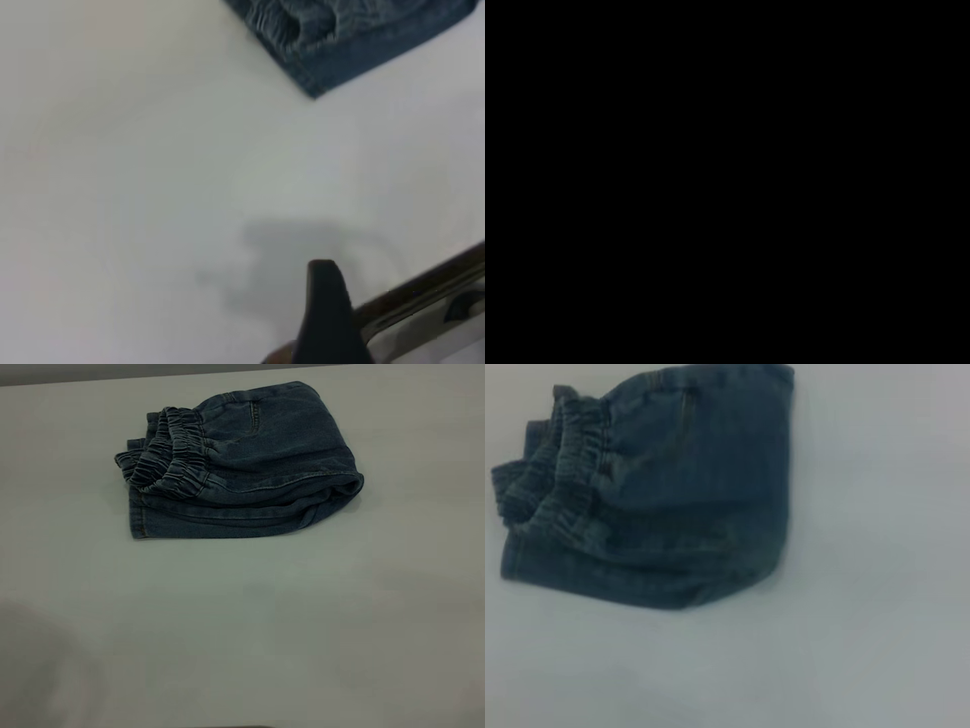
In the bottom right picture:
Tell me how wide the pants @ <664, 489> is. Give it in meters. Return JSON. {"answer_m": 0.281}
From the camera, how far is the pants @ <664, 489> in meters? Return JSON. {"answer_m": 0.610}
